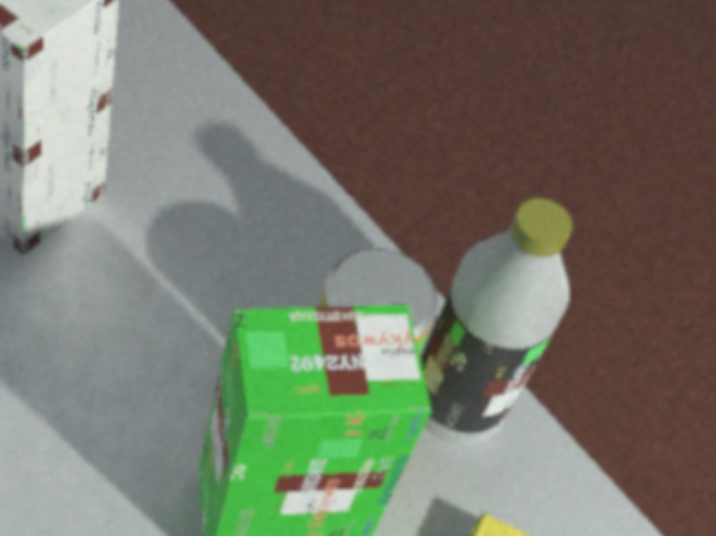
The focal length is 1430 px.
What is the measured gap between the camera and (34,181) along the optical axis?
0.882 metres

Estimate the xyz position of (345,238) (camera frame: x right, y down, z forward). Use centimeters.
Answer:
(-0.8, -2.1, 99.6)

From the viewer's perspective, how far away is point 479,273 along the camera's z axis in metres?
0.810

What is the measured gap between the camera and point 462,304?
0.823 metres

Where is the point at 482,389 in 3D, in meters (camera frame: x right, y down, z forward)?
(0.073, 0.072, 0.864)

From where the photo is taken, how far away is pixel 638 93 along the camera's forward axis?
7.699 ft

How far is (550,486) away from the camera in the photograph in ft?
3.003

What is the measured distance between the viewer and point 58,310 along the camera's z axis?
919 millimetres

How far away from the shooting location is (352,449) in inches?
28.82

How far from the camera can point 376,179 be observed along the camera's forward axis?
7.031 feet
